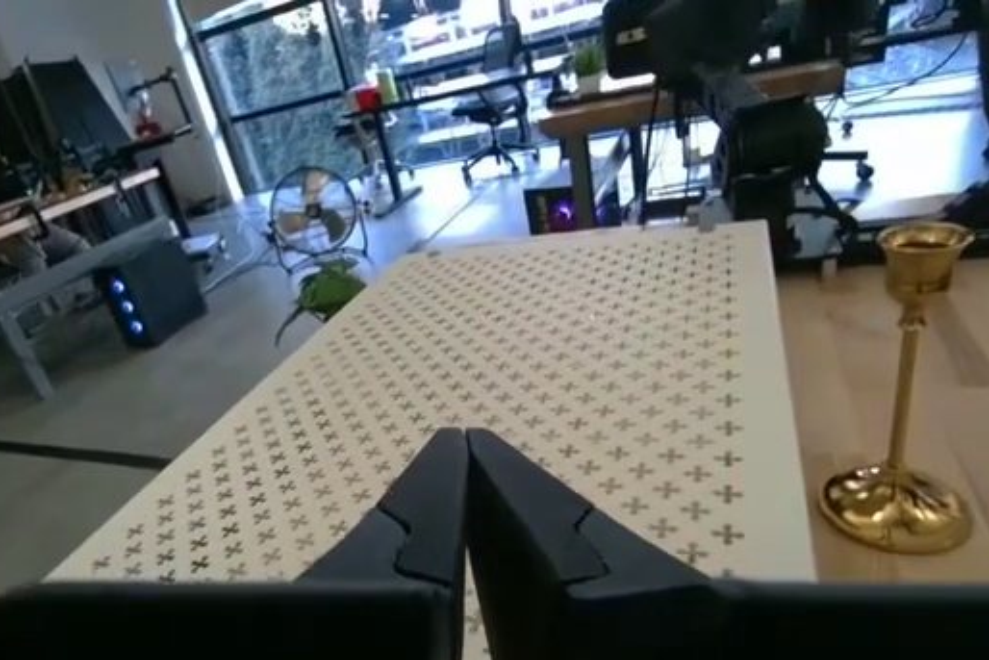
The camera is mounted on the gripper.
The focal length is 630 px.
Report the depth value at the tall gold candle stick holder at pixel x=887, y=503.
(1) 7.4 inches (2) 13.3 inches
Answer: (2) 13.3 inches
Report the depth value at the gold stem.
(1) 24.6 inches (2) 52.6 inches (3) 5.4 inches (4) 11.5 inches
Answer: (4) 11.5 inches
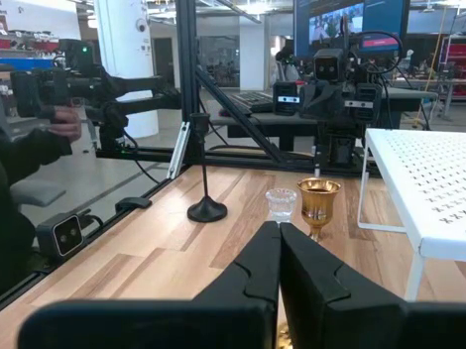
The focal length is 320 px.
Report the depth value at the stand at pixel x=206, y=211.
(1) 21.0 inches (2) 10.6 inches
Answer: (1) 21.0 inches
